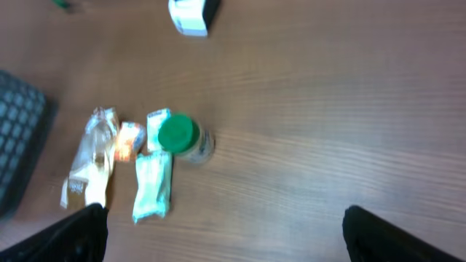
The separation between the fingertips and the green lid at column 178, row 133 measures 11.4 in.
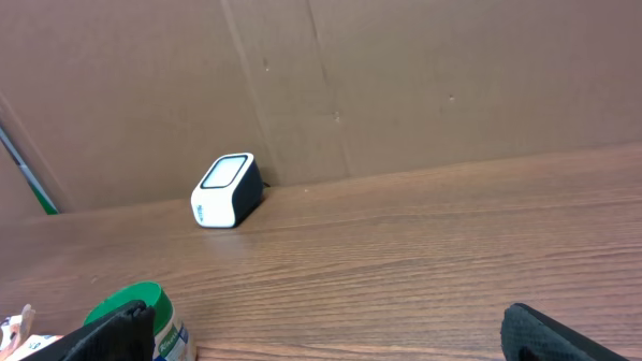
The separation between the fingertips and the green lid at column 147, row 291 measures 11.1 in.
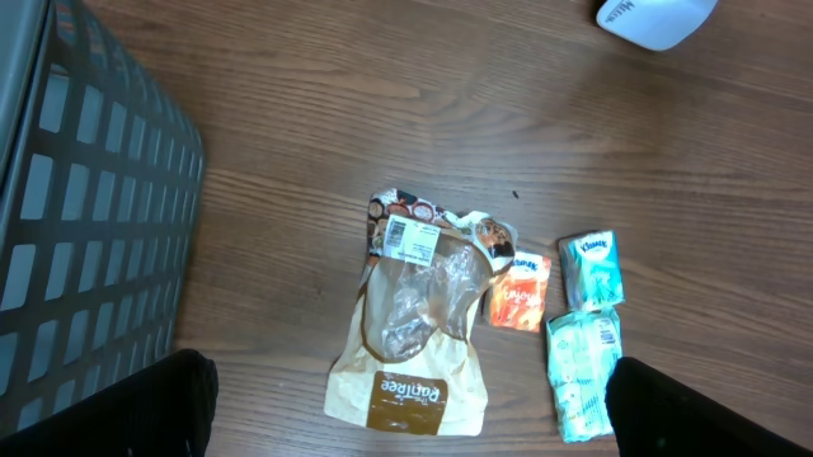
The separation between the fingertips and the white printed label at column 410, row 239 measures 11.1 in.
